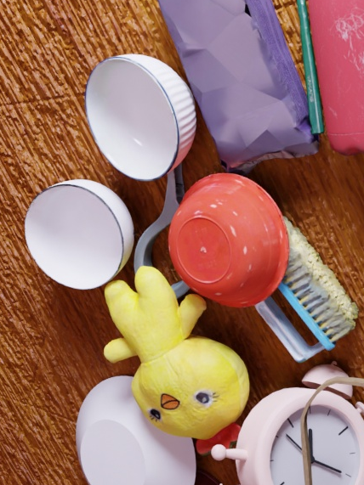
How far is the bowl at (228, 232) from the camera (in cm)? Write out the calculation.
Opposite edges: (231, 173), (231, 307)
True span across the view: about 12.5 cm
Apparent span = 307 - 173 = 134 px
Focal length: about 780 px
Depth = focal length * true span / apparent span = 780 * 12.5 / 134 = 72.8 cm
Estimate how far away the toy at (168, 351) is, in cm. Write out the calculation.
Opposite edges: (113, 281), (225, 449)
True span across the view: about 20.8 cm
Apparent span = sqrt((225 - 113)^2 + (449 - 281)^2) = 202 px
Depth = focal length * true span / apparent span = 780 * 20.8 / 202 = 80.3 cm
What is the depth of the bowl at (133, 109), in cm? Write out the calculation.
Opposite edges: (140, 54), (140, 180)
True span across the view: about 11.8 cm
Apparent span = 180 - 54 = 126 px
Depth = focal length * true span / apparent span = 780 * 11.8 / 126 = 73.0 cm
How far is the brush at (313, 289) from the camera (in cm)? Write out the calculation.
Opposite edges: (282, 216), (357, 316)
True span across the view: about 12.1 cm
Apparent span = sqrt((357 - 282)^2 + (316 - 216)^2) = 125 px
Depth = focal length * true span / apparent span = 780 * 12.1 / 125 = 75.5 cm
